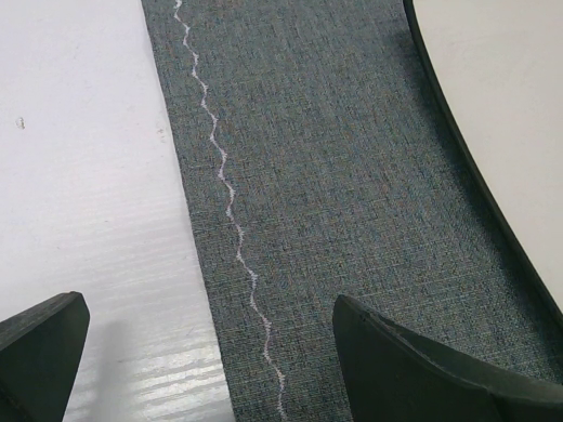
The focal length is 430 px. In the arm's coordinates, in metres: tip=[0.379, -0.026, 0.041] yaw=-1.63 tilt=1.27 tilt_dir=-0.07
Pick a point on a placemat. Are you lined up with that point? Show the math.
Placemat: at (328, 183)
Going straight down, the gripper lands at: (210, 321)
Error right in the image: about 0.055 m
Error up in the image: about 0.066 m
Image right, in the arm's axes = (cos(yaw), sin(yaw)) = (cos(-1.63), sin(-1.63)) = (-0.059, -0.998)
Image up, in the arm's axes = (-sin(yaw), cos(yaw)) = (0.998, -0.059)
Move = error right * image right + error up * image up = 0.055 * (-0.059, -0.998) + 0.066 * (0.998, -0.059) = (0.063, -0.059) m
Goal = tip + move = (0.379, -0.026) + (0.063, -0.059) = (0.442, -0.085) m
Distance to move = sqrt(0.063^2 + (-0.059)^2) = 0.086 m
Lined up (within 0.02 m)? 0.086 >= 0.02, so no
